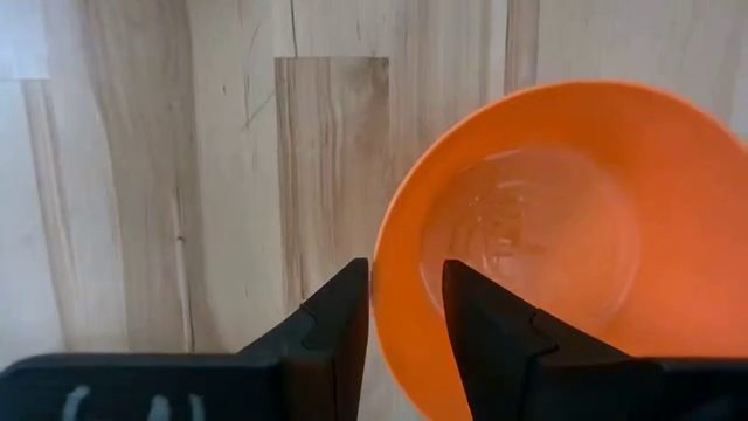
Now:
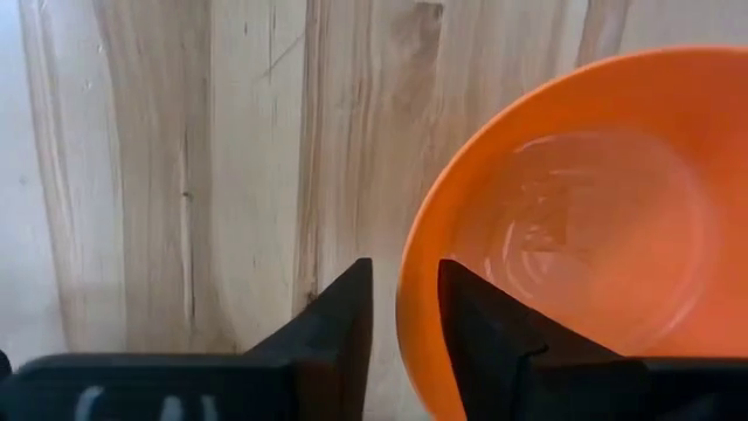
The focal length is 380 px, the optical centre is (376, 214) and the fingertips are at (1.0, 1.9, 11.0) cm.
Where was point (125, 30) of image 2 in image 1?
[119, 99]
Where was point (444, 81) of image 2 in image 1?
[397, 119]
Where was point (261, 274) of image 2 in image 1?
[253, 302]
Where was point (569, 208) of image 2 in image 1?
[518, 216]
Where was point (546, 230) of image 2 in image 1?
[499, 237]
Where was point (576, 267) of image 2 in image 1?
[528, 265]
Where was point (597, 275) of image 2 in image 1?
[546, 270]
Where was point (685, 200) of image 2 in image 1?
[612, 206]
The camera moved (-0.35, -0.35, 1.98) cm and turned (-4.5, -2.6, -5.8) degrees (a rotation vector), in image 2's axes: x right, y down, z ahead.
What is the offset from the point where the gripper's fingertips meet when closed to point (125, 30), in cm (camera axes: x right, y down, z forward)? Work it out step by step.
Match in image 1: (119, 99)
Lens distortion: small
With the camera's turn undone = (119, 99) rotated by (4.5, 2.6, 5.8) degrees = (151, 45)
Disparity in x = 151 − 125 = 26 px
Pixels from centre = 151 − 376 = -225 px
Depth = (focal length × move right − pixels from centre × move ahead) ÷ disparity = (380 × (-0.35) − (-225) × 1.98) ÷ 26 = (-133 − (-445.5)) ÷ 26 = 312.5 ÷ 26 = 12.0 cm
Right of the camera ≈ -8.1 cm
Down from the camera ≈ -5.9 cm
From the fingertips = (right, down, depth) − fingertips = (-8.1, -5.9, 12.0) − (1.0, 1.9, 11.0) = (-9.1, -7.8, 1.0) cm
If I closed now, would that point be between the fingertips? no
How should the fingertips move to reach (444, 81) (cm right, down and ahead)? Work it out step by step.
Match in image 1: (397, 119)
Lens distortion: small
With the camera's turn undone = (397, 119) rotated by (4.5, 2.6, 5.8) degrees = (426, 90)
Disparity in x = 426 − 444 = -18 px
Pixels from centre = 426 − 376 = 50 px
Depth = (focal length × move right − pixels from centre × move ahead) ÷ disparity = (380 × (-0.35) − 50 × 1.98) ÷ (-18) = (-133 − 99) ÷ (-18) = -232 ÷ (-18) = 12.9 cm
Right of the camera = (x − centre x) × depth ÷ focal length = (444 − 376) × 12.9 ÷ 380 = 2.3 cm
Down from the camera = (y − centre y) × depth ÷ focal length = (81 − 214) × 12.9 ÷ 380 = -4.5 cm
From the fingertips = (right, down, depth) − fingertips = (2.3, -4.5, 12.9) − (1.0, 1.9, 11.0) = (1.3, -6.4, 1.9) cm
If I closed now, would that point be between the fingertips? no
